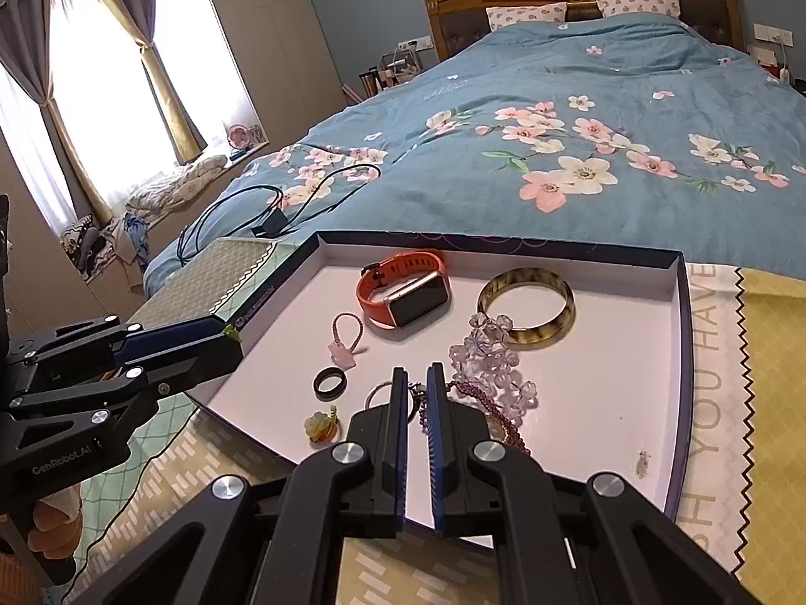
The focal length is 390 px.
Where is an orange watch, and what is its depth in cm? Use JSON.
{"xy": [427, 293], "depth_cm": 25.7}
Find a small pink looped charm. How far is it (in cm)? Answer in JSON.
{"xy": [343, 358], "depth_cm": 24.7}
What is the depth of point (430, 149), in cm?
63.1
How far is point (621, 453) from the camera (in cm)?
15.1
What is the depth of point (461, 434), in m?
0.09
